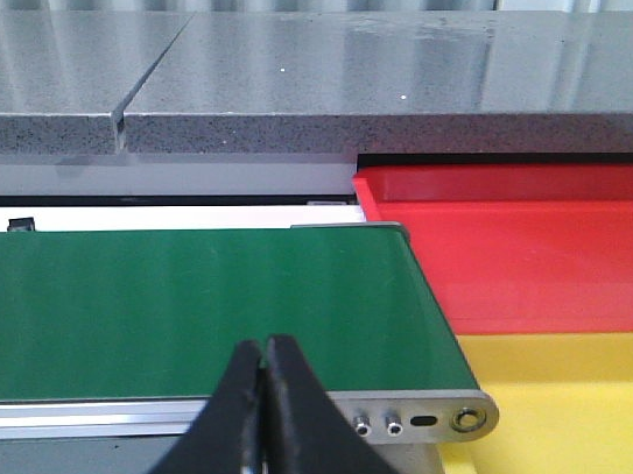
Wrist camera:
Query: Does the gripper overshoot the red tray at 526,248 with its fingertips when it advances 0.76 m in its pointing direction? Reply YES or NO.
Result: YES
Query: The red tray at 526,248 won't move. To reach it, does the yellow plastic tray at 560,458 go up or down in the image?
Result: up
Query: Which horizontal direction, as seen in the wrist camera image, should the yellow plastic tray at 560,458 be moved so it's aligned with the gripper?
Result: left
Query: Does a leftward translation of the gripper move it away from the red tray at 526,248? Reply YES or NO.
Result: YES
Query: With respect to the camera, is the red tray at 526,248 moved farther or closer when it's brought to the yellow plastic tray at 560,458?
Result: closer
